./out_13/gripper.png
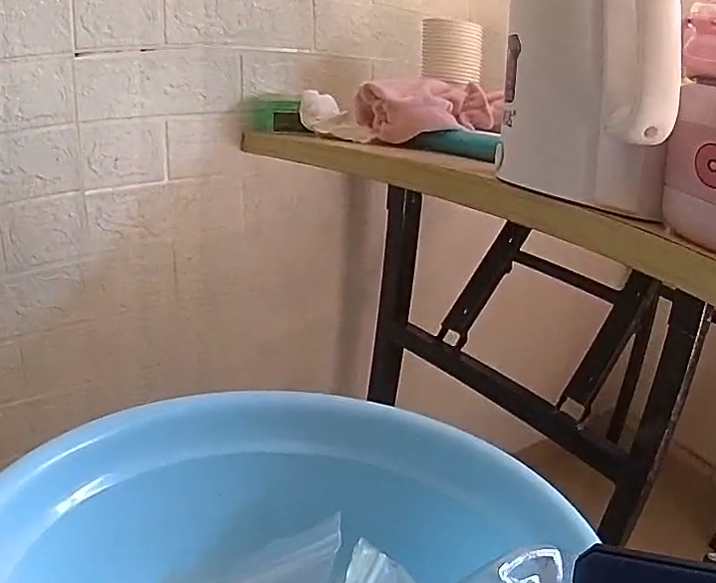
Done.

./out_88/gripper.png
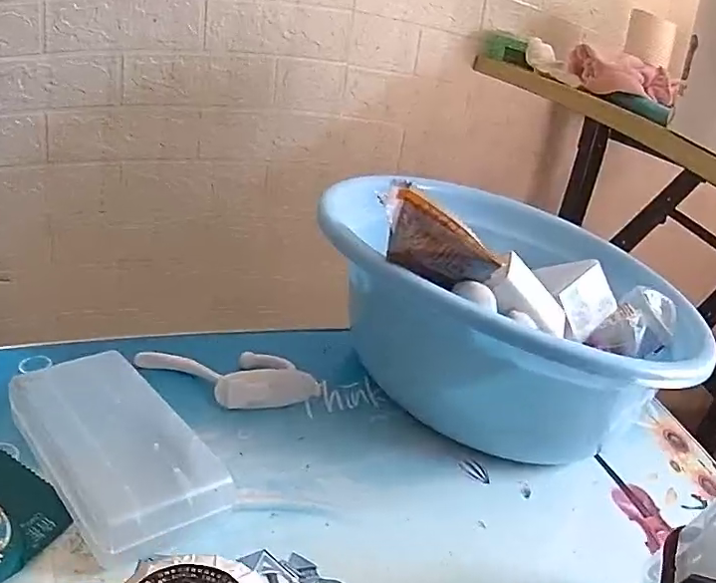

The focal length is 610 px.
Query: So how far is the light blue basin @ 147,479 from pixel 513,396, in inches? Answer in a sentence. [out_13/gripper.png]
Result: The distance is about 18.3 inches.
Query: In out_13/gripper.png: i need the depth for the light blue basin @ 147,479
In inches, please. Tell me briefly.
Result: Somewhere near 10.3 inches.
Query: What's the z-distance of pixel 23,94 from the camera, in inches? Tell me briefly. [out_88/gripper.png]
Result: Depth: 26.1 inches.
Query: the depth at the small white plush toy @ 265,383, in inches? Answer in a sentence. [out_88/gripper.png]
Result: It's roughly 12.4 inches from the lens.
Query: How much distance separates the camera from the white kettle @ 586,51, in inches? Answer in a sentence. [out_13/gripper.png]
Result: It's about 14.3 inches away.
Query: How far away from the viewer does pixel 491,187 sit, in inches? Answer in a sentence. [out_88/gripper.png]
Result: Pixel 491,187 sits about 38.6 inches away.
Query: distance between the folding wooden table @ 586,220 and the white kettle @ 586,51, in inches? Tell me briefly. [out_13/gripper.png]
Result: Roughly 4.4 inches.
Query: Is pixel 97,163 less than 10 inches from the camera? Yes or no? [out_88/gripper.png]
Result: no
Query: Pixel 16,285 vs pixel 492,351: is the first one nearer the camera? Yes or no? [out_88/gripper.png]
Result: no
